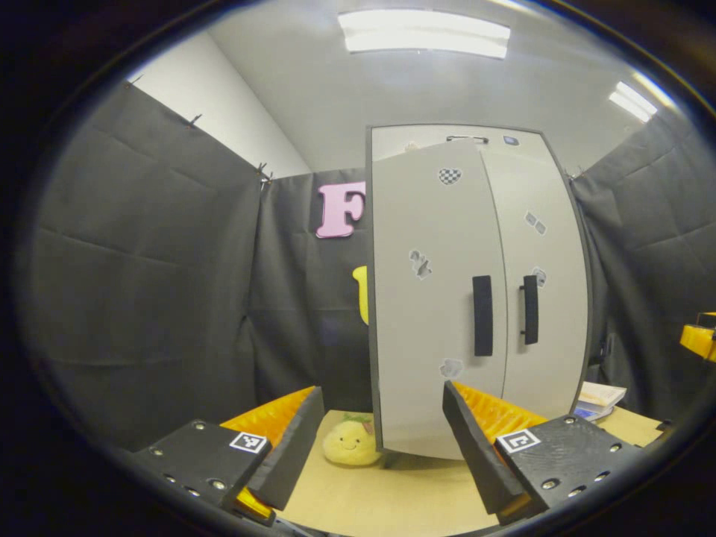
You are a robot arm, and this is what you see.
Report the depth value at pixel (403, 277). 52 cm
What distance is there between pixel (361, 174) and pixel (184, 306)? 124 cm
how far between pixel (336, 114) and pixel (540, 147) 250 cm
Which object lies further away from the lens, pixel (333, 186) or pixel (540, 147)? pixel (333, 186)
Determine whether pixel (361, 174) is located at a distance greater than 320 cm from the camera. no
